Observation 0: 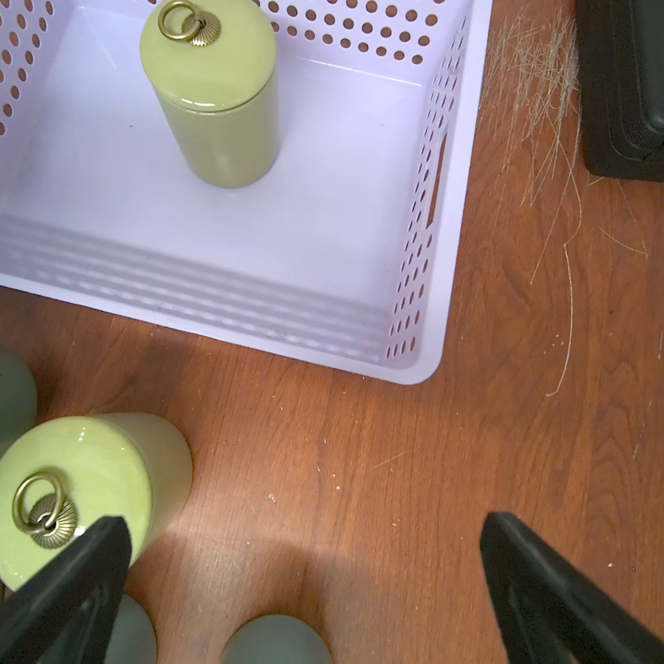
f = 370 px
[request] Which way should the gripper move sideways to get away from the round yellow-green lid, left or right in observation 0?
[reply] right
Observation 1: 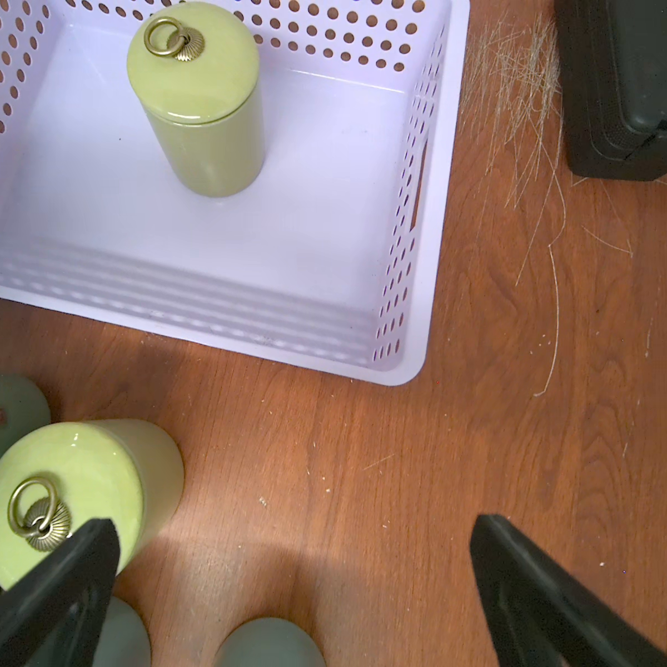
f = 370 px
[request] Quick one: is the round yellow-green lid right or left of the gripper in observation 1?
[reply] left
